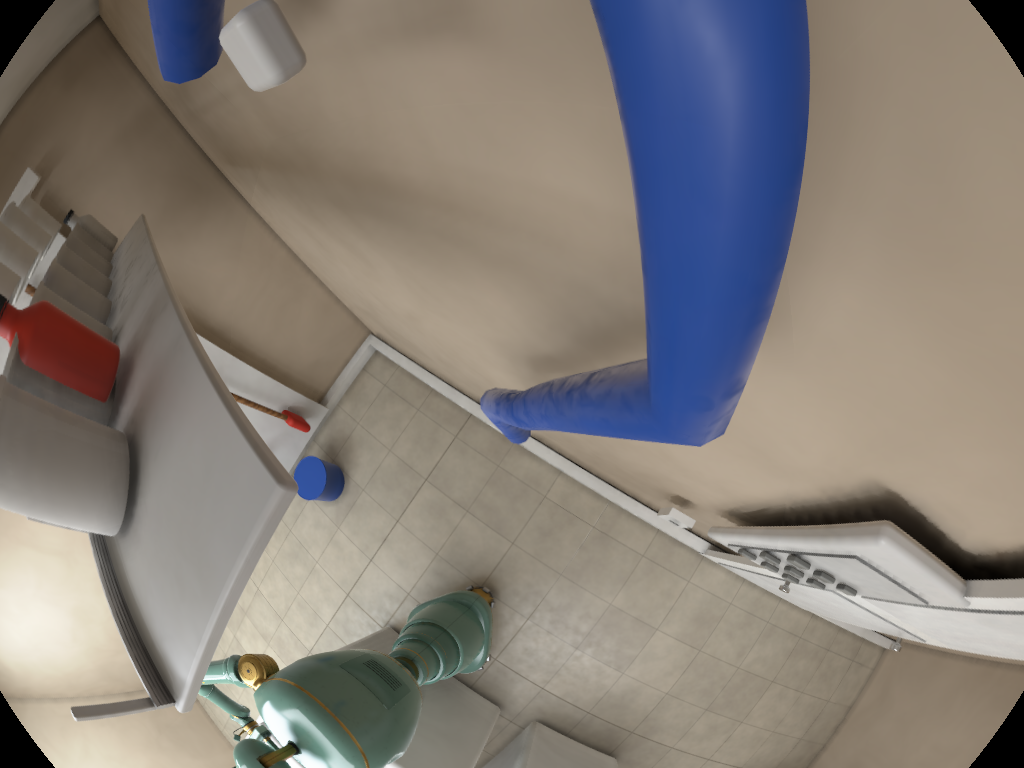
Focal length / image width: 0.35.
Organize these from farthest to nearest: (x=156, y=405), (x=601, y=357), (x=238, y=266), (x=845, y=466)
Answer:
1. (x=238, y=266)
2. (x=601, y=357)
3. (x=845, y=466)
4. (x=156, y=405)

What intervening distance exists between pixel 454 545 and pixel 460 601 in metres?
0.39

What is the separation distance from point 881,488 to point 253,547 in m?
0.75

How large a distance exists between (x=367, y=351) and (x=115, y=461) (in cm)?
229.6

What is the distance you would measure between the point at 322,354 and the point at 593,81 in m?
2.32

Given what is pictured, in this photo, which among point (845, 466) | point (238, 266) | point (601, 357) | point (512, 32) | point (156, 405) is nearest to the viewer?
point (512, 32)

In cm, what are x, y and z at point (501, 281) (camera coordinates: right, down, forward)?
(-1.8, -17.1, 58.4)

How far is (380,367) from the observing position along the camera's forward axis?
2.40 meters

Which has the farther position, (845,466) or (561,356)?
(561,356)

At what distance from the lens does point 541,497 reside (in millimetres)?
1916

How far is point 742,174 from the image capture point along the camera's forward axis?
0.07 meters

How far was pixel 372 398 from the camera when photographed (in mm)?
2322

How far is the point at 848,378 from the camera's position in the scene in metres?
0.26

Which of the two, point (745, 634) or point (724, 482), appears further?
point (745, 634)

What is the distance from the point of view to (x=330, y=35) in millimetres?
229

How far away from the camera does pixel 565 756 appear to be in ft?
3.72

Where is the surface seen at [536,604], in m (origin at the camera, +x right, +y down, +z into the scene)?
(0.133, 1.199, 1.702)

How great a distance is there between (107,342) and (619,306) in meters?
0.70

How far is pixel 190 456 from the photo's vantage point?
0.21 metres

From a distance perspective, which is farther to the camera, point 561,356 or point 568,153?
point 561,356

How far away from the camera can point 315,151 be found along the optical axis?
1.646 ft

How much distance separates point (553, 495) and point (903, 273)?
1903 millimetres

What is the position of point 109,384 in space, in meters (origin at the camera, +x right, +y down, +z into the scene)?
(-0.515, 0.001, 0.250)
